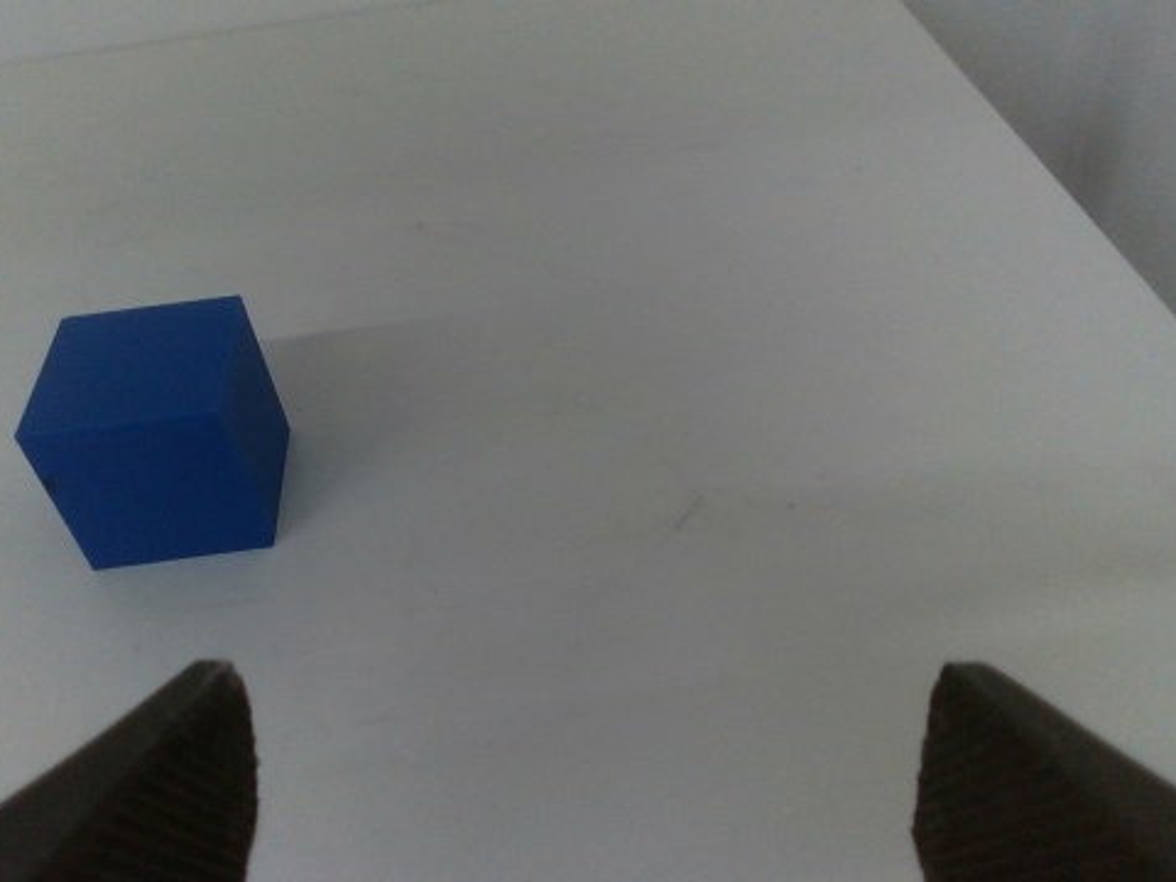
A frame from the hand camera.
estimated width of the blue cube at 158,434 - 75 millimeters
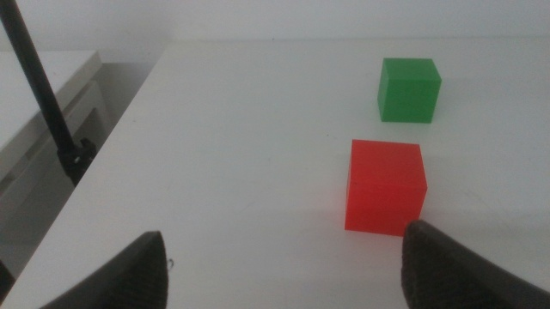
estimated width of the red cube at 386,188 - 52 millimeters
